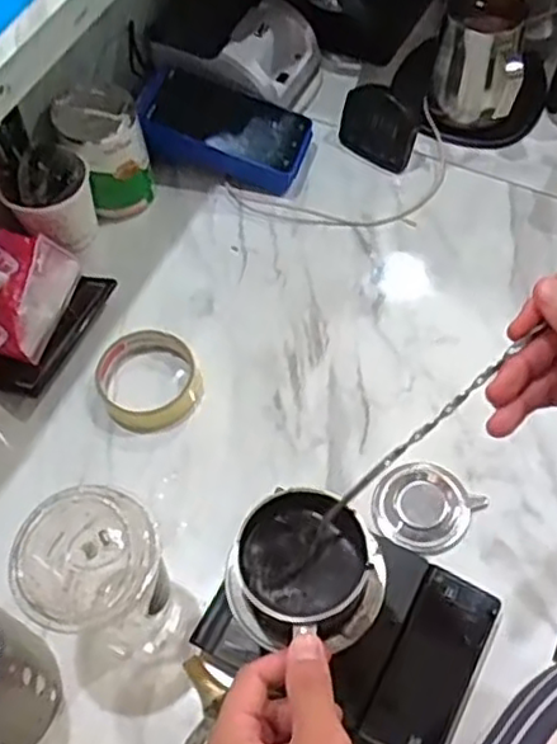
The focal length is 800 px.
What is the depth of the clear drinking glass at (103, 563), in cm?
53.6
